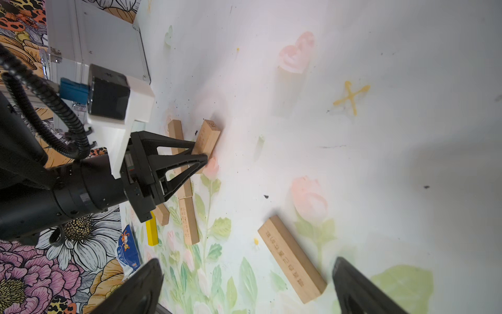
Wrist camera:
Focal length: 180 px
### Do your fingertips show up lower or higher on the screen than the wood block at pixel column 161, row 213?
lower

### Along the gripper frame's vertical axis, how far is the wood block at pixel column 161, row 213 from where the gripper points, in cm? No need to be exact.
17 centimeters down

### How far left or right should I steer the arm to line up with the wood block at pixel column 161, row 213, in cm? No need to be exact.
19 centimeters to the left

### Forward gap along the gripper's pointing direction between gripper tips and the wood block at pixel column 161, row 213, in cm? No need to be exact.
23 centimeters

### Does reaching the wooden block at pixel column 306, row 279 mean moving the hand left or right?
right

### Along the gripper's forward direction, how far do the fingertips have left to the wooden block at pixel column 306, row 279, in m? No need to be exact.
0.04 meters

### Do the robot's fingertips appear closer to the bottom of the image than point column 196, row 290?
no

